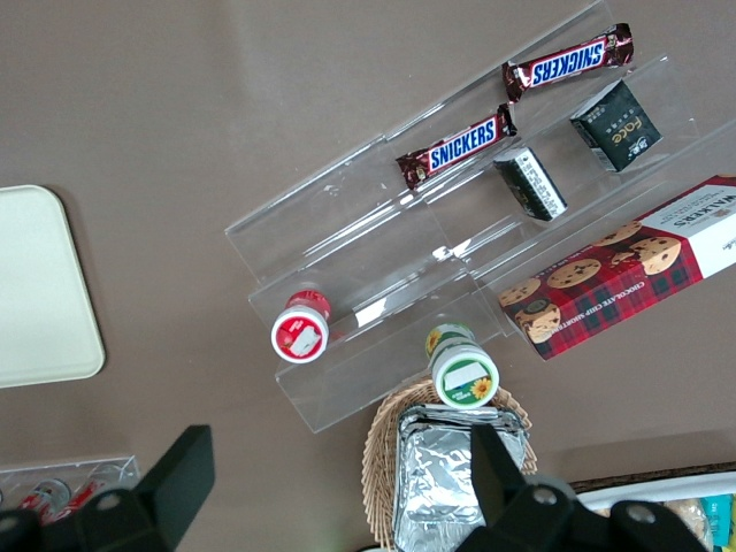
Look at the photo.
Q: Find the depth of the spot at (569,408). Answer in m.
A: 0.627 m
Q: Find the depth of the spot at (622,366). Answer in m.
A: 0.612 m
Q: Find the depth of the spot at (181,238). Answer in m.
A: 0.560 m
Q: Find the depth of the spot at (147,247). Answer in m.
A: 0.564 m
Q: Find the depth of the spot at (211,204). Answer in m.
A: 0.551 m
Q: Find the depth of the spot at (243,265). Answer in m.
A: 0.571 m
